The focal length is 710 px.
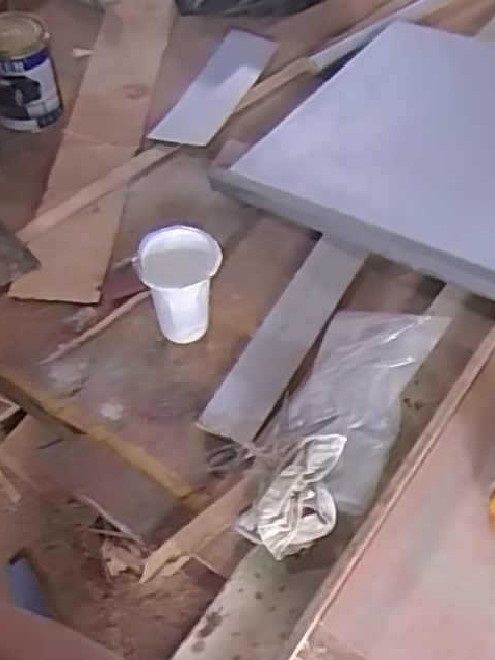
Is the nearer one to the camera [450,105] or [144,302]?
[144,302]

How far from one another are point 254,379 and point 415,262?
25.0cm

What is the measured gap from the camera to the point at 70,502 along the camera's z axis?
1.513 metres

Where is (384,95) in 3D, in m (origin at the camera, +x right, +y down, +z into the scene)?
(0.205, -0.351, 1.109)

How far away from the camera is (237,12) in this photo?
124.6cm

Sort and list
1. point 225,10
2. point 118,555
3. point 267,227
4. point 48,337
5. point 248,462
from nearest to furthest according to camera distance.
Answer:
point 248,462 < point 48,337 < point 267,227 < point 225,10 < point 118,555

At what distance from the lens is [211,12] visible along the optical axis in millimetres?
1235

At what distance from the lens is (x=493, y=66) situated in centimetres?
111.6

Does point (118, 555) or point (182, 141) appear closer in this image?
point (182, 141)

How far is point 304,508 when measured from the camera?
691 mm

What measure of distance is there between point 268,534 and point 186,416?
0.184m

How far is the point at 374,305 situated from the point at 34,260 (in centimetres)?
44.8

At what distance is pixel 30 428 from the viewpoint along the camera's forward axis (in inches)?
61.15

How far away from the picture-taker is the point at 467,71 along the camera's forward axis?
3.602 ft

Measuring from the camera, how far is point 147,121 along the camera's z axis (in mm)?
1099

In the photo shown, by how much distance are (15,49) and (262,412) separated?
615 mm

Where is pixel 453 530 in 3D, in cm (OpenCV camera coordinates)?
(21.6, 21.1, 73.5)

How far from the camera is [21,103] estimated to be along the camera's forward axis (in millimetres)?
1047

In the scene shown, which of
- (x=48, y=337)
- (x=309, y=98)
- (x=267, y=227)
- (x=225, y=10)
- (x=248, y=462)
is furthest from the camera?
(x=225, y=10)

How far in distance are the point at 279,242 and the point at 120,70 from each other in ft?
1.463

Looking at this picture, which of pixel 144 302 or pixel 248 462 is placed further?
pixel 144 302

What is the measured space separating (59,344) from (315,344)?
0.315 metres

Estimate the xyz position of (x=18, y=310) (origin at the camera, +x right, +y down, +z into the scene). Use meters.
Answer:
(-0.293, -0.025, 0.894)
